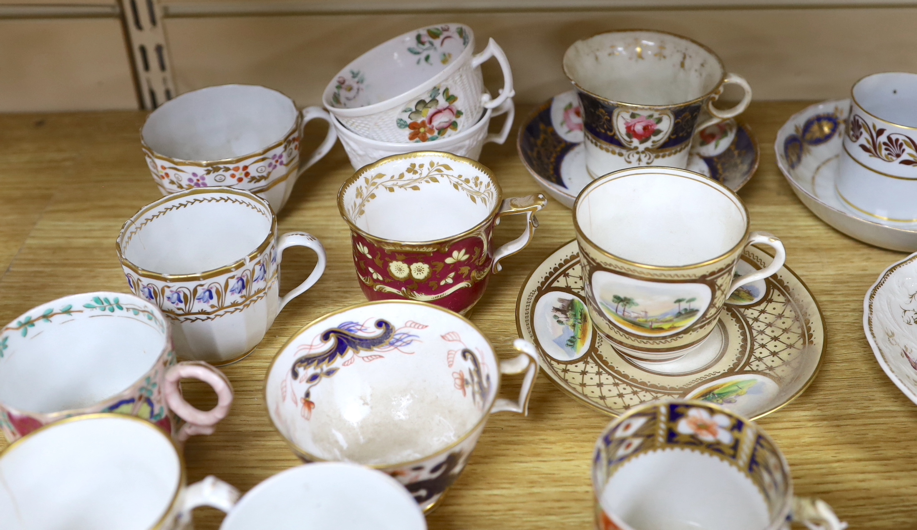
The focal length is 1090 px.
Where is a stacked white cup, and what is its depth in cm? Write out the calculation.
Location: (419, 95)
Edges: (329, 112), (511, 79)
Size in the image = √((511 − 329)² + (112 − 79)²) = 185 px
Actual size ≈ 10.0 cm
Depth = focal length × actual size / size in the image = 1090 × 10.0 / 185 = 58.9 cm
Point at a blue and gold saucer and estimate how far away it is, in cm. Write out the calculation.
Location: (568, 150)
Edges: (516, 145), (758, 156)
Size in the image = √((758 − 516)² + (156 − 145)²) = 242 px
Actual size ≈ 13.9 cm
Depth = focal length × actual size / size in the image = 1090 × 13.9 / 242 = 62.6 cm
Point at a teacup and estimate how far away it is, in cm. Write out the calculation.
Location: (392, 392)
Edges: (264, 389), (530, 392)
Size in the image = √((530 − 264)² + (392 − 389)²) = 266 px
Actual size ≈ 11.6 cm
Depth = focal length × actual size / size in the image = 1090 × 11.6 / 266 = 47.5 cm
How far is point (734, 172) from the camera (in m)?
0.611
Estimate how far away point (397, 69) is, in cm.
63.6
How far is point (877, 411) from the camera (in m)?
0.489
